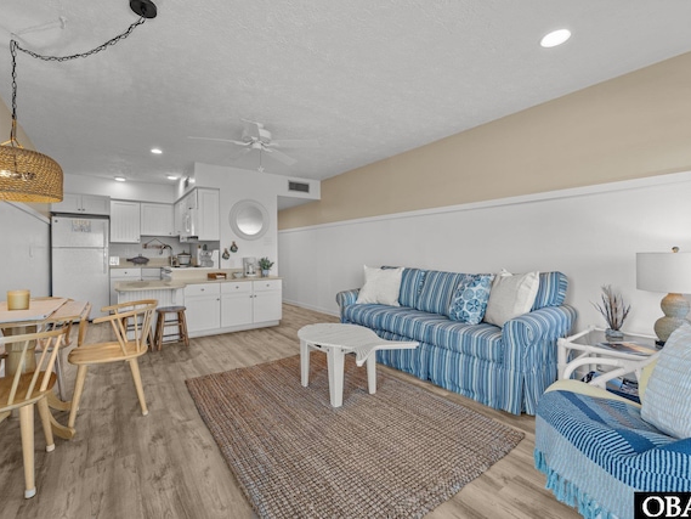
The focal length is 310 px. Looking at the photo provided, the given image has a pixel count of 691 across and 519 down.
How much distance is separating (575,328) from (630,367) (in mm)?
1196

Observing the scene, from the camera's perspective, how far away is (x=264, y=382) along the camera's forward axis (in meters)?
2.82

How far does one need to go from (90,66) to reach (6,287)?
218cm

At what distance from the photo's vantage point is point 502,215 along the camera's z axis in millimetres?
3320

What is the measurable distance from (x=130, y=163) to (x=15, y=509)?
4474 millimetres

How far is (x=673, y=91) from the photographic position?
233cm

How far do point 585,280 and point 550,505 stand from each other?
1.95 meters

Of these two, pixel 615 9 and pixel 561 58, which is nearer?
pixel 615 9

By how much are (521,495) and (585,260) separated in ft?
6.75

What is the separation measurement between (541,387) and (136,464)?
2.74m

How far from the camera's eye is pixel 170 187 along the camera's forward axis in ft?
20.3

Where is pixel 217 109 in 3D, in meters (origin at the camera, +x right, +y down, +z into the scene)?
(-1.23, -1.43, 2.93)

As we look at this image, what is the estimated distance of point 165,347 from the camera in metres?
3.90

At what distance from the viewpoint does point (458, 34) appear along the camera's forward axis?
6.62ft

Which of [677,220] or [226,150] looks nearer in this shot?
[677,220]

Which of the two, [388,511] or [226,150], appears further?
[226,150]

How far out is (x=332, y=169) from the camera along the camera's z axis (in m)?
5.21

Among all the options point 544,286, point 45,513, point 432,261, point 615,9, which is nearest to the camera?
point 45,513

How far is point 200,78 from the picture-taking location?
2.40 metres

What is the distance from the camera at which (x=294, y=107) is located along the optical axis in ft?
9.65

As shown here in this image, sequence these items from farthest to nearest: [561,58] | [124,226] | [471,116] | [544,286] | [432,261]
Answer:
[124,226] → [432,261] → [471,116] → [544,286] → [561,58]

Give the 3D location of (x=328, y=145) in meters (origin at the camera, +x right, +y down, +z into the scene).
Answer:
(-0.23, -1.48, 4.00)

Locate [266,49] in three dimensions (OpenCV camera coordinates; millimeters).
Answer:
(-543, -1432, 2090)
